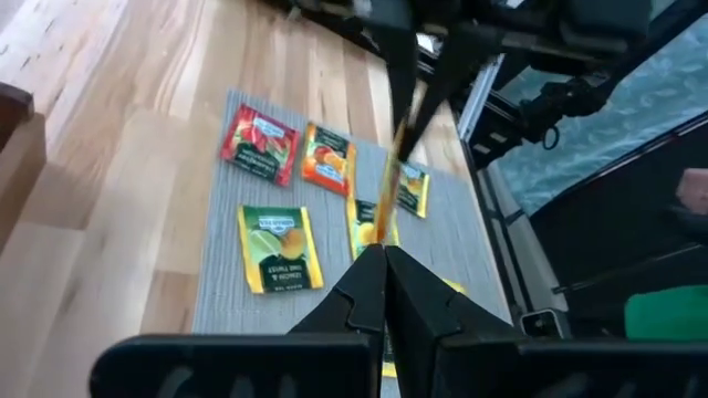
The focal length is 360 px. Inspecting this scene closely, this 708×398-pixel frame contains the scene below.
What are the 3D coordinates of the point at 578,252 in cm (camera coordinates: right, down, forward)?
(130.9, 29.9, 210.0)

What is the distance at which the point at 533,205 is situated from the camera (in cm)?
241.7

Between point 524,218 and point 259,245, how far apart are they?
2401 mm

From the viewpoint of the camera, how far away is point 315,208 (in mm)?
354

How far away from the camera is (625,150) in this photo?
1982mm

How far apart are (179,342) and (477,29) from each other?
0.661ft

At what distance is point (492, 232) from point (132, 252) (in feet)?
1.503

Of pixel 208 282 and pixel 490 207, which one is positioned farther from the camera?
pixel 490 207

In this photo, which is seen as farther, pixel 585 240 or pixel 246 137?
pixel 585 240

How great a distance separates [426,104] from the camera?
20.7 centimetres

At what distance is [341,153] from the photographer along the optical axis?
412 mm

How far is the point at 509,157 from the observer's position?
2.667 meters

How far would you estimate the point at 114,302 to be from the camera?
0.224 meters

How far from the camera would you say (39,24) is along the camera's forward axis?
28.2cm

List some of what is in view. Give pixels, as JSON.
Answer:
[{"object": "orange-yellow sachet", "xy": [401, 166]}]

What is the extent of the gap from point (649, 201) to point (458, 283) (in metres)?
1.990

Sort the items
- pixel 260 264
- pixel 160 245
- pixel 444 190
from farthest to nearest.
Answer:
1. pixel 444 190
2. pixel 260 264
3. pixel 160 245

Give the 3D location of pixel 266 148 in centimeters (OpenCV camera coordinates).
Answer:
(-8.8, -5.2, 35.0)
